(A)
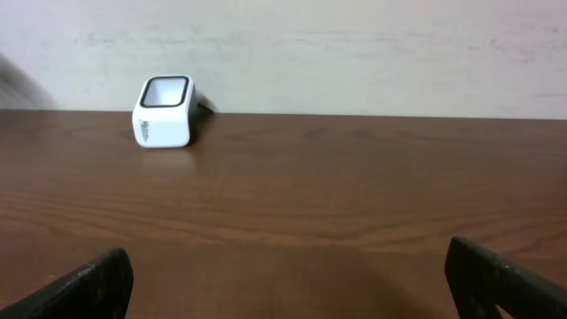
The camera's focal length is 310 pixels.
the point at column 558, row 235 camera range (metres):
0.321
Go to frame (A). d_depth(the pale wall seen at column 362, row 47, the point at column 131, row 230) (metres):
0.197
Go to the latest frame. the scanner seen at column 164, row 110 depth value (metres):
0.476
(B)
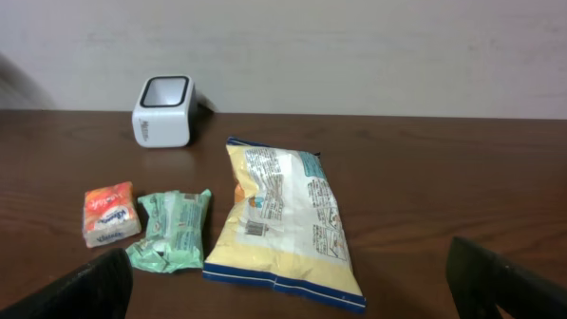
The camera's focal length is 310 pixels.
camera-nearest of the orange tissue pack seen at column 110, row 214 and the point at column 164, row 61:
orange tissue pack seen at column 110, row 214
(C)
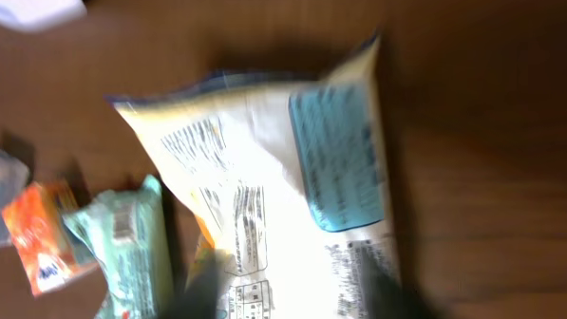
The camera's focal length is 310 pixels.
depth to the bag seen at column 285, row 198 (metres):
0.127
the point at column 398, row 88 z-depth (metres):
0.156
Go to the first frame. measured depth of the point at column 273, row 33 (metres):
0.537
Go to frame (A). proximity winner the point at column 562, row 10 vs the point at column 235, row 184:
point at column 235, row 184
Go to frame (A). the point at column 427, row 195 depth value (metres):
0.382
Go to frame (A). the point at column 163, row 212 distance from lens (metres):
0.364
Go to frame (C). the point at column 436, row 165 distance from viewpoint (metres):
0.151
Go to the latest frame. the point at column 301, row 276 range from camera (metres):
0.132
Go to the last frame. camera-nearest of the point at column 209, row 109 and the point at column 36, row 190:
point at column 209, row 109
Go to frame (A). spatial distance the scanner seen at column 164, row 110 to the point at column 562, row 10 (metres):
0.646
